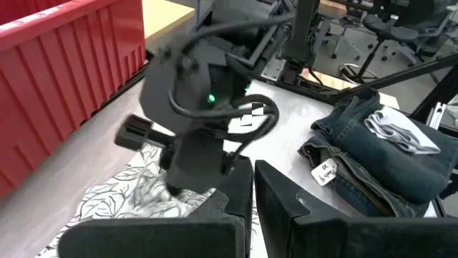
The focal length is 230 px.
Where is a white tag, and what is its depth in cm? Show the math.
Location: (323, 172)
Edges: (316, 179), (337, 164)
Size in pixels = √((337 - 316)² + (179 - 164)²) = 26 px
Actual size ≈ 5.0 cm
Depth = focal length · actual size / size in pixels = 230 · 5.0 / 26 = 44.2 cm
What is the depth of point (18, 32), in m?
0.27
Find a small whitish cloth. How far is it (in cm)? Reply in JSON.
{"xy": [387, 122], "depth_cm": 51.9}
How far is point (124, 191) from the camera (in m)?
0.38
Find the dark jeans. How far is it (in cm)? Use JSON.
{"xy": [390, 180], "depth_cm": 41.5}
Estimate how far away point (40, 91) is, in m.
0.33
